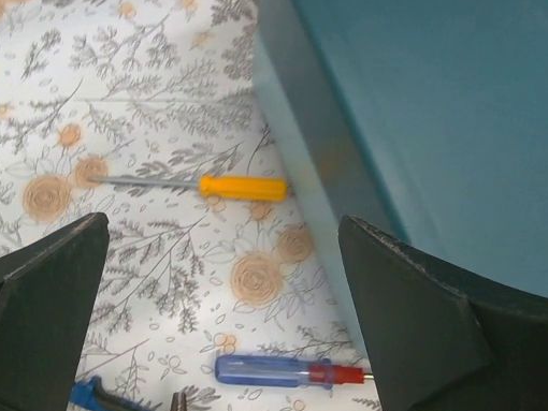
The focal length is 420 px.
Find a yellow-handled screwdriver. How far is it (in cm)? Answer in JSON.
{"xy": [236, 188], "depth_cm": 32.7}
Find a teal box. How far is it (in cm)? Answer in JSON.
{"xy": [418, 40], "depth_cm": 19.9}
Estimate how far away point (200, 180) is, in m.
0.333
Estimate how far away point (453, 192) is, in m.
0.178
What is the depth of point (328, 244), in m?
0.285
